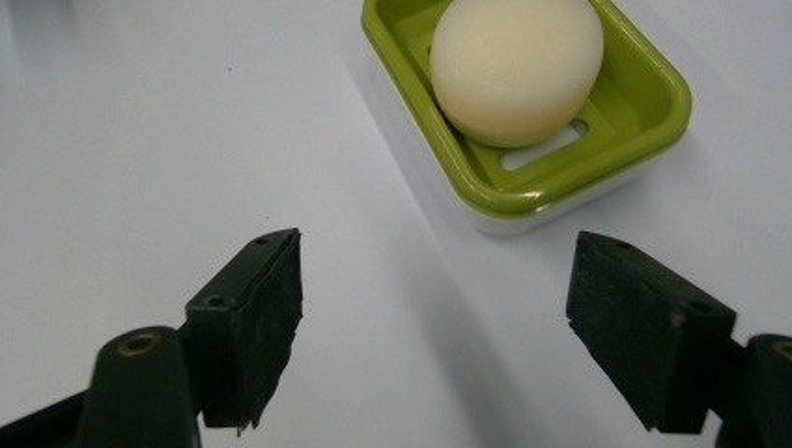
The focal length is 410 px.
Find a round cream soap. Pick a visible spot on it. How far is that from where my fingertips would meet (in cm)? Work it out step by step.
Where the fingertips would meet: at (427, 247), depth ≈ 11.2 cm
Round cream soap: at (516, 66), depth ≈ 14.5 cm
Ahead = object depth − fingertip depth = 14.5 − 11.2 = 3.3 cm
Right of the fingertips ≈ 3.4 cm
Down from the fingertips ≈ -6.3 cm
Distance = √(ahead² + right² + down²) = √(3.3² + 3.4² + (-6.3)²) = 7.9 cm
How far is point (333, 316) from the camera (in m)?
0.171
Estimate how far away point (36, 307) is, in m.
0.194
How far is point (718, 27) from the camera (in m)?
0.193
